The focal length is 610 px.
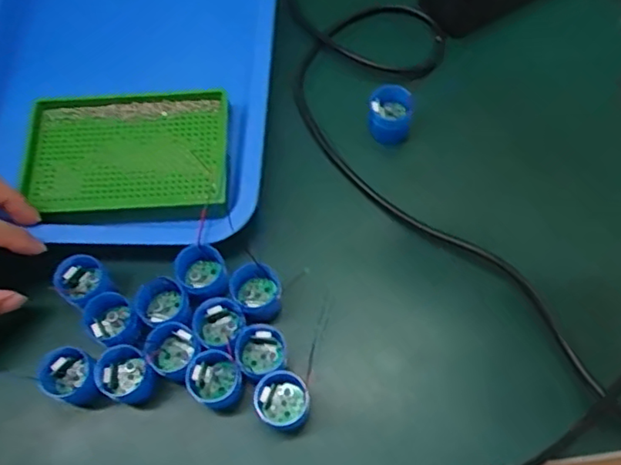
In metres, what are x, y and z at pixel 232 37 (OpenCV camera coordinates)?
(-0.079, -0.197, 0.618)

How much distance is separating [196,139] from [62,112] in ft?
0.32

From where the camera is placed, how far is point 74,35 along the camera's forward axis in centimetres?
55.4

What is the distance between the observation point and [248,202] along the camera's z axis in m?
0.39

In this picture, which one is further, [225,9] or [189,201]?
[225,9]

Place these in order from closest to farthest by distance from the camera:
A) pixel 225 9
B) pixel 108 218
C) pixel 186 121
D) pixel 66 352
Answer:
1. pixel 66 352
2. pixel 108 218
3. pixel 186 121
4. pixel 225 9

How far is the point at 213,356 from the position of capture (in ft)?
1.17

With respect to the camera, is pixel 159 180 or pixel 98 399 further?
pixel 159 180

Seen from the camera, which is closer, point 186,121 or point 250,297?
point 250,297

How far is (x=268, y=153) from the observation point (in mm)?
402

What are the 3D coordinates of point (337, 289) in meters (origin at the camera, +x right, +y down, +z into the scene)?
(0.018, 0.038, 0.406)

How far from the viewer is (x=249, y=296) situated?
15.06 inches

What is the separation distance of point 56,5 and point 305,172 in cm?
28.8

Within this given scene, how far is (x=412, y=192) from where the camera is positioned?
0.47 m

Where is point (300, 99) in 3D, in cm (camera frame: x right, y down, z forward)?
(-0.7, -9.7, 44.8)

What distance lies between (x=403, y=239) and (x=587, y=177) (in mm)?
151

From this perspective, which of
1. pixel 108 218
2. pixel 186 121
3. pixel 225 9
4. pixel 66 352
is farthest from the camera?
pixel 225 9

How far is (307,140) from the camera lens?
0.41m

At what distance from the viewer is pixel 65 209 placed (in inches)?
15.77

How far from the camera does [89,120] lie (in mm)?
435

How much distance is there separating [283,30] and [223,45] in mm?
196

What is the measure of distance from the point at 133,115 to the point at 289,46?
12.4 centimetres

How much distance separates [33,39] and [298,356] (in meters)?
0.36
